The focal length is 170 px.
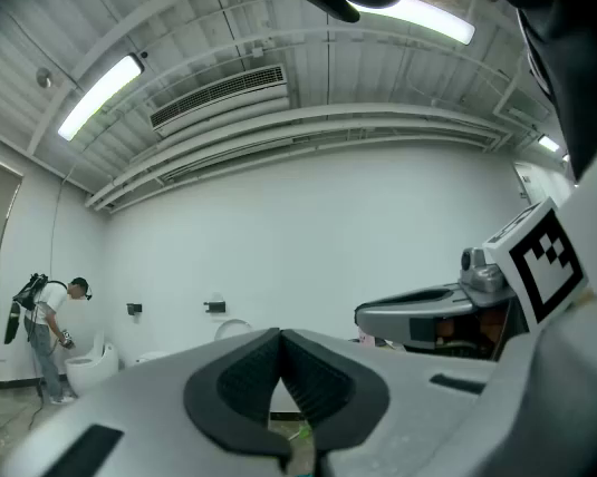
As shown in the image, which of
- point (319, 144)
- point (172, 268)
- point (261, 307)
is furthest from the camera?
point (319, 144)

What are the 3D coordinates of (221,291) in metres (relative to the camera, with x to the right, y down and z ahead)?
(-0.692, 0.479, 1.371)

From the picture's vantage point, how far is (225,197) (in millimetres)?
1692

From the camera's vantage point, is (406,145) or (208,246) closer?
(208,246)

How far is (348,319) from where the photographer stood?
1246 millimetres

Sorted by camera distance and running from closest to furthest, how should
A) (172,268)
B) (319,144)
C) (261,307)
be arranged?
(261,307) < (172,268) < (319,144)

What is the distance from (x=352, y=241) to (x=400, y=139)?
1546mm

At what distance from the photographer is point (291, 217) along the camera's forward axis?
156.2 centimetres

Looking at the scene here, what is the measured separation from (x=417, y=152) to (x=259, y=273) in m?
2.299

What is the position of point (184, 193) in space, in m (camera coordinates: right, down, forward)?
(-1.388, -0.584, 1.777)

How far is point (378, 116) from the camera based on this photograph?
4.949 feet

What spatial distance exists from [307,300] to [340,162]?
144.9 cm

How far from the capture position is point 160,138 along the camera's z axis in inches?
56.28

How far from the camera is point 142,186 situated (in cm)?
182.8

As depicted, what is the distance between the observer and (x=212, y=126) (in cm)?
131.0

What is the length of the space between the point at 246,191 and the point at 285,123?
808 millimetres

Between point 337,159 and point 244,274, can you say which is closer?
point 244,274

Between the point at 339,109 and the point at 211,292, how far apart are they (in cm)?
200.6

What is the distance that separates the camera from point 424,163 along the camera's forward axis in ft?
5.582

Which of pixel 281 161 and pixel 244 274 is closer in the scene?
pixel 244 274

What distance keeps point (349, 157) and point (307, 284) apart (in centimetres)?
142.5

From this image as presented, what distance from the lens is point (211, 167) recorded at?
175.5 centimetres

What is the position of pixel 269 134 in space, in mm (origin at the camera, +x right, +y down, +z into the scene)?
(-256, -999, 1456)
